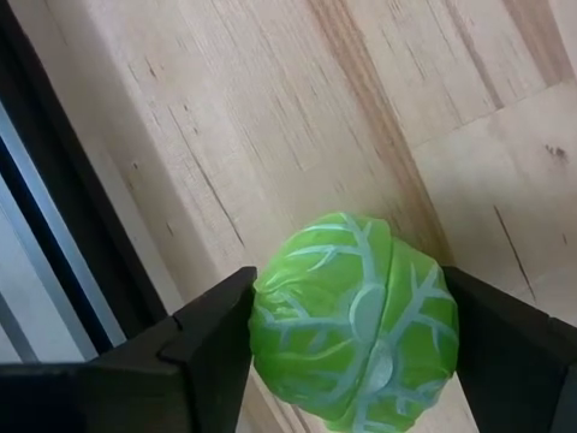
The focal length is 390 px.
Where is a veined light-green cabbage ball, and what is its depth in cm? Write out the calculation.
Position in the image: (354, 322)
Edge pixels: (270, 261), (441, 394)
Apparent size = √((441 − 270)² + (394 − 261)²) = 217 px
Real size ≈ 4.8 cm
Depth = focal length × real size ÷ apparent size = 390 × 4.8 ÷ 217 = 8.6 cm
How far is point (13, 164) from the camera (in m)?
0.119
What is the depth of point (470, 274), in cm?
11.0
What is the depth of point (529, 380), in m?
0.066
